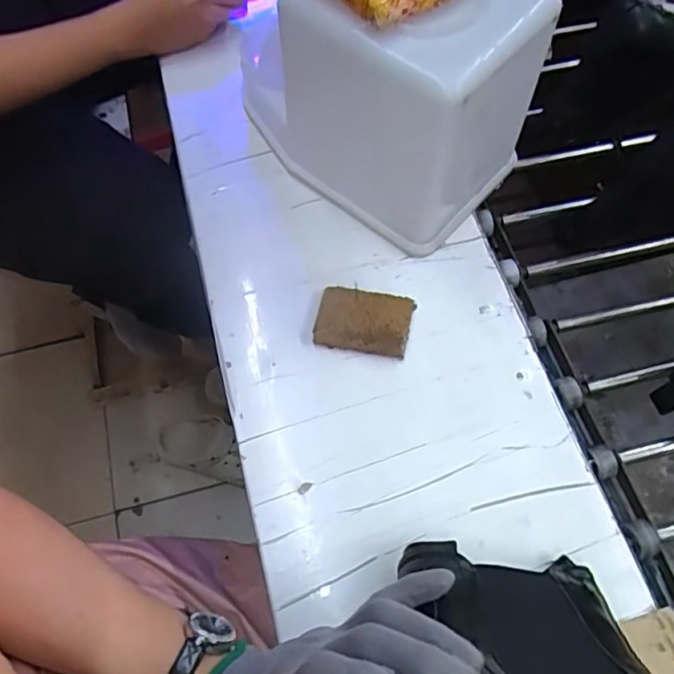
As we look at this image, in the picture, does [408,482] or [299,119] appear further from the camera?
[299,119]

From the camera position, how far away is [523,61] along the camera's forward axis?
406 mm

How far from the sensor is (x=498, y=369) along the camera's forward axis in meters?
0.448

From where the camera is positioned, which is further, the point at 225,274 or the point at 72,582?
the point at 225,274

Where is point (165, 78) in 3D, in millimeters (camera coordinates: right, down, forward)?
(-171, -258, 594)

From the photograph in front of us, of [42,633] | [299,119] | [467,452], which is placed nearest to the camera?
[42,633]

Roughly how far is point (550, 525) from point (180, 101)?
19.38 inches

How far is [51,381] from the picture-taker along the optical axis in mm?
1334

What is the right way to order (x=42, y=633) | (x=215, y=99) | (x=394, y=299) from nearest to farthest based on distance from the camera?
(x=42, y=633) → (x=394, y=299) → (x=215, y=99)

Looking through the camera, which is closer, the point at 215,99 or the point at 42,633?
the point at 42,633

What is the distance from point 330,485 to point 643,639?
21.5 centimetres

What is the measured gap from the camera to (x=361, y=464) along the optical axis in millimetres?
420

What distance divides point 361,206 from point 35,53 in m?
0.344

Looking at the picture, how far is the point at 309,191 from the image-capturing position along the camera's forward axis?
0.533m

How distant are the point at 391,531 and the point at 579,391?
0.195m

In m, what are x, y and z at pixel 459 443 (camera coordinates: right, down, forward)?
(0.087, 0.076, 0.425)

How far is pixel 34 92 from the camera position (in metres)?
0.591

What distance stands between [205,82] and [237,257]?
221 mm

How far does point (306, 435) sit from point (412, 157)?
218 millimetres

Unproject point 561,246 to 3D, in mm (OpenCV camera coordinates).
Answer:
(206, -83, 549)

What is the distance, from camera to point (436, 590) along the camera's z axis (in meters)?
0.314

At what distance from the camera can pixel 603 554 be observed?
1.288 ft

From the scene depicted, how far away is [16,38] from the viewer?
1.776 feet
